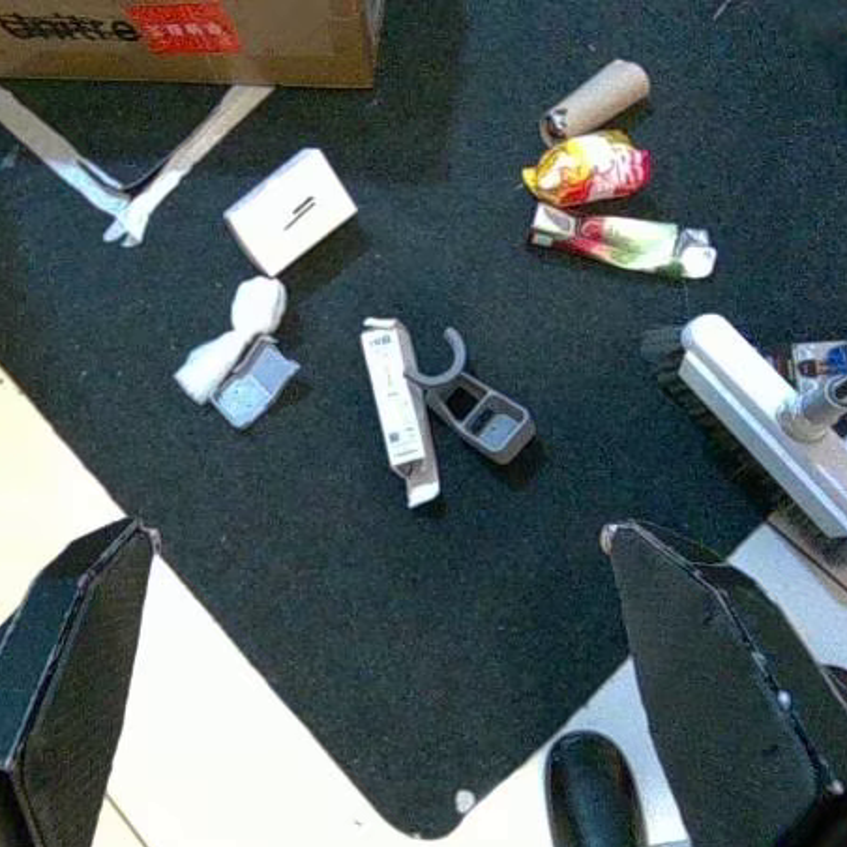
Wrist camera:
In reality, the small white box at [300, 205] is 7.1 cm wide.
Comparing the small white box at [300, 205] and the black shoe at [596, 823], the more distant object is the small white box.
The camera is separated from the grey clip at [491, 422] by 65.0 cm.
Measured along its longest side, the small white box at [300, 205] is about 10.6 cm.
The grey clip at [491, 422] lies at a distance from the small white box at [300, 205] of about 25.9 cm.
